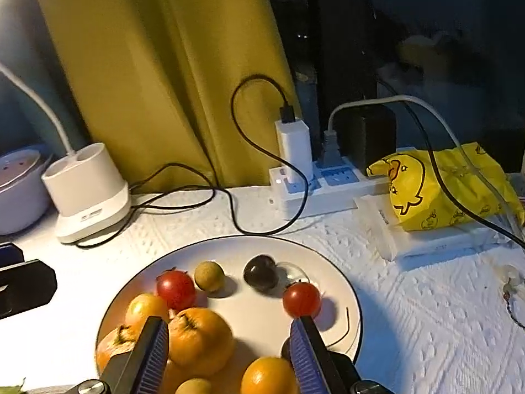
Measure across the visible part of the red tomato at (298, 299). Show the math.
Real span ≈ 2.6 cm
Edges: (282, 299), (321, 299)
Span in pixels = 321 - 282 = 39 px
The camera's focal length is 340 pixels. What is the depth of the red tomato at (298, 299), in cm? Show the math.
Distance = focal length · real span / span in pixels = 340 · 2.6 / 39 = 22.7 cm
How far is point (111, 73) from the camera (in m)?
0.324
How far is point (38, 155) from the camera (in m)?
0.405
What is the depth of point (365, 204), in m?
0.308
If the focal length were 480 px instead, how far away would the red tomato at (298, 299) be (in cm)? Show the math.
Distance = focal length · real span / span in pixels = 480 · 2.6 / 39 = 32.0 cm
